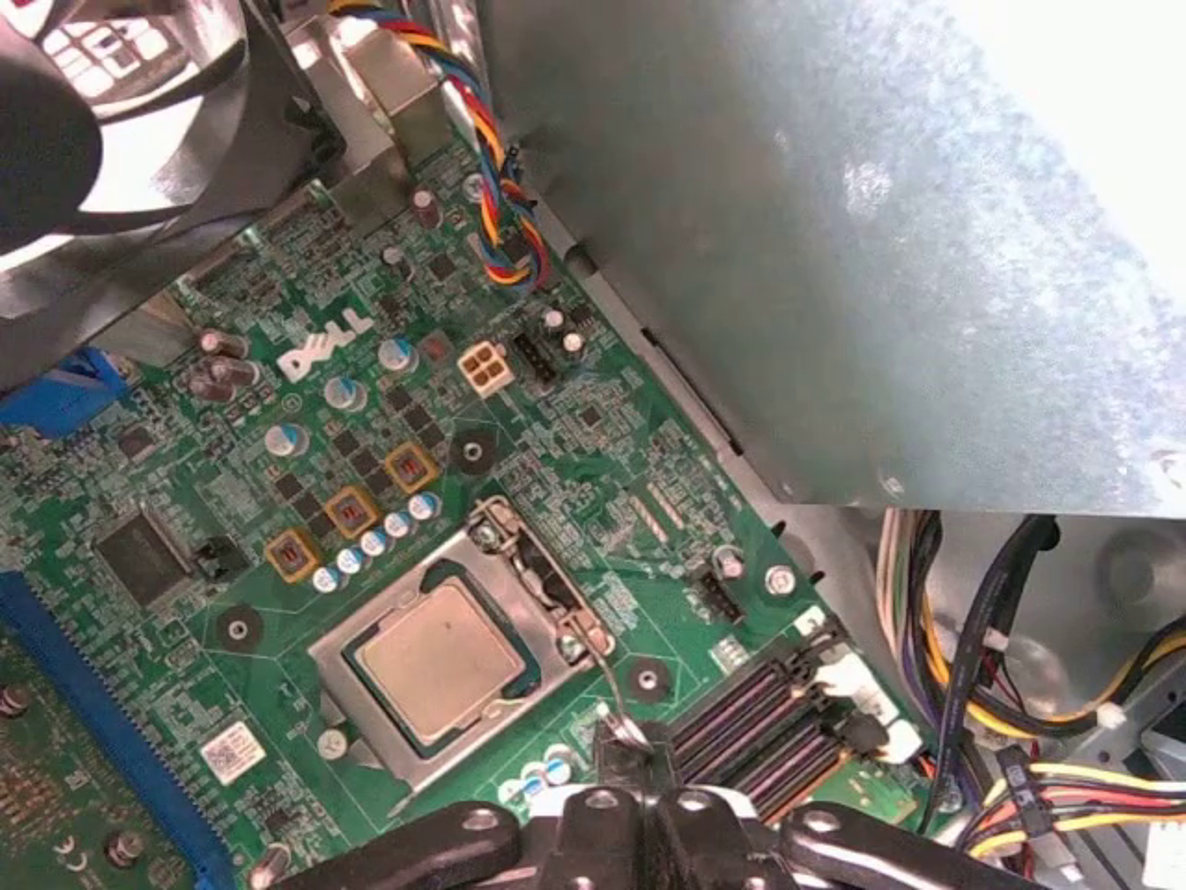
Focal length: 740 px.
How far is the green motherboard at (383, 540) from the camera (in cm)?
19.1
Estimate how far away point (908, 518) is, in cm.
18.4
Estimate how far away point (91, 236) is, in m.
0.14
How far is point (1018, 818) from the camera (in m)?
0.16
